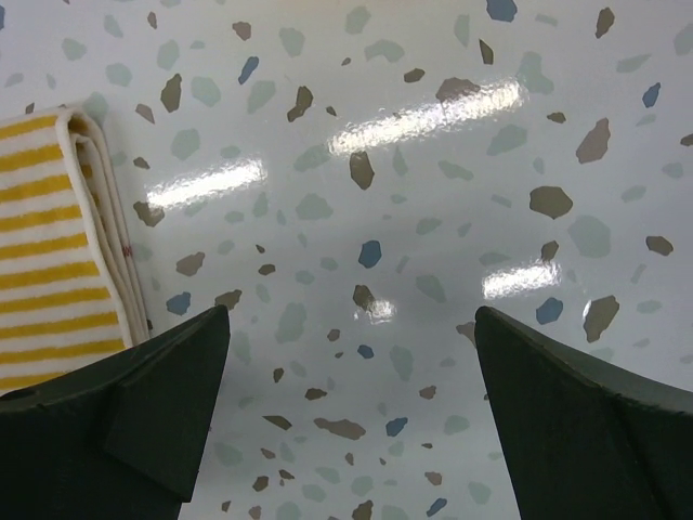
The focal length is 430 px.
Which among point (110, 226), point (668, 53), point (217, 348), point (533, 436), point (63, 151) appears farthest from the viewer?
point (110, 226)

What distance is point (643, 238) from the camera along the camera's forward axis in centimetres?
21.2

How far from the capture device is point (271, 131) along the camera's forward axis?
0.230 meters

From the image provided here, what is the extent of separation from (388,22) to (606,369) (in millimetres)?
192

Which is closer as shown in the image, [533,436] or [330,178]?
[533,436]

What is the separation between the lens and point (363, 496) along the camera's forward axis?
26.4cm

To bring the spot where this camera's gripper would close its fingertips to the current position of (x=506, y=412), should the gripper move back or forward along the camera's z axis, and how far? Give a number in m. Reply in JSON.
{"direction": "back", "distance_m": 0.029}

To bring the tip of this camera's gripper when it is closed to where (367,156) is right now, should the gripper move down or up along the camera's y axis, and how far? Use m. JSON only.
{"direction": "up", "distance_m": 0.076}

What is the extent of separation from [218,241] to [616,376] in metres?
0.212

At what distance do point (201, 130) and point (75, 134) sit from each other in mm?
66

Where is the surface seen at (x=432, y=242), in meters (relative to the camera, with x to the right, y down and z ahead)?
(0.041, -0.013, 0.228)

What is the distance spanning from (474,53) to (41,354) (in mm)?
301

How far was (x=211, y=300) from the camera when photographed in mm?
255

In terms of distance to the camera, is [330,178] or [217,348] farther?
[330,178]

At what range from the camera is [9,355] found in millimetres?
262

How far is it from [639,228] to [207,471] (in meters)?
0.294

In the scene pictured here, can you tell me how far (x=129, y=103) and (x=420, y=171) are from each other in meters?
0.169

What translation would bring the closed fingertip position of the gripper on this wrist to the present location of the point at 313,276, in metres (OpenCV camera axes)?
(-0.022, -0.012, 0.093)

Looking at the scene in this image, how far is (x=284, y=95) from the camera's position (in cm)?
22.6

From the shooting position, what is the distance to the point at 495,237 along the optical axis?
0.732ft

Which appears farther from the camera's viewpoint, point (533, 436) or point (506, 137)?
point (506, 137)

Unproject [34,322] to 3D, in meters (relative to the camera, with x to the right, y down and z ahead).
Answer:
(-0.194, 0.034, 0.254)

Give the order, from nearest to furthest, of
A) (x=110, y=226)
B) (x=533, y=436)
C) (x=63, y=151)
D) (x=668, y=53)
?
(x=533, y=436) → (x=668, y=53) → (x=63, y=151) → (x=110, y=226)

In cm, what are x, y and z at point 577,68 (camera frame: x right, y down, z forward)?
(10.7, -9.5, 20.2)

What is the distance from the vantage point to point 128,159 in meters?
0.246

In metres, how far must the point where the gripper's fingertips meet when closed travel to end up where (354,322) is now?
0.095

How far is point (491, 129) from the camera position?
213 millimetres
